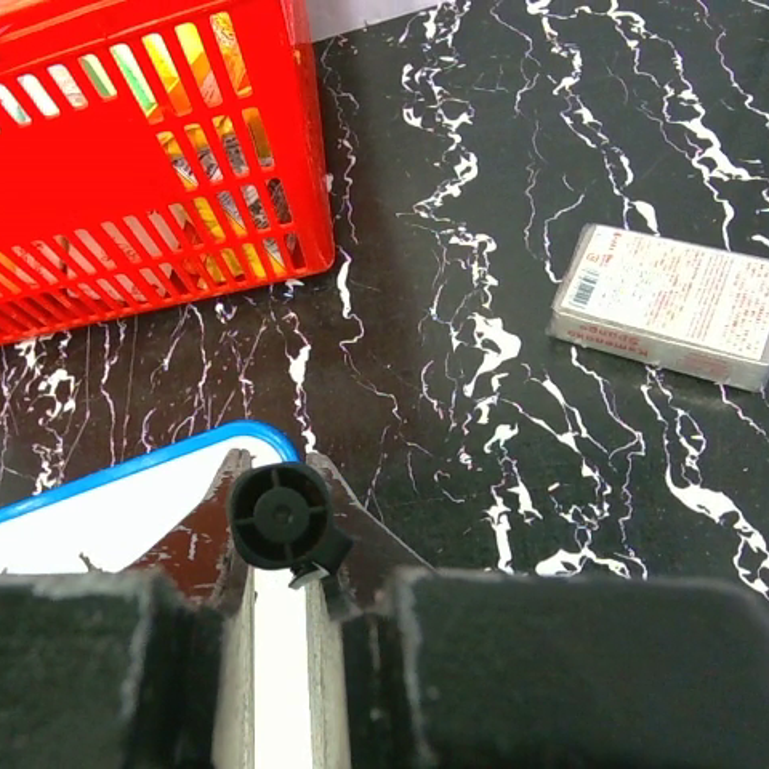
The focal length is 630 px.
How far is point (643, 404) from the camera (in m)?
0.343
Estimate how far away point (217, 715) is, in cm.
6.1
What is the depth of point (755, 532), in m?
0.301
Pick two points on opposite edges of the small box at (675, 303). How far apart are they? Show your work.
Physical size ≈ 7.2 cm
Endpoints: (663, 367), (688, 243)
Size in the image = sqrt((688 - 663)^2 + (367 - 243)^2) = 126 px
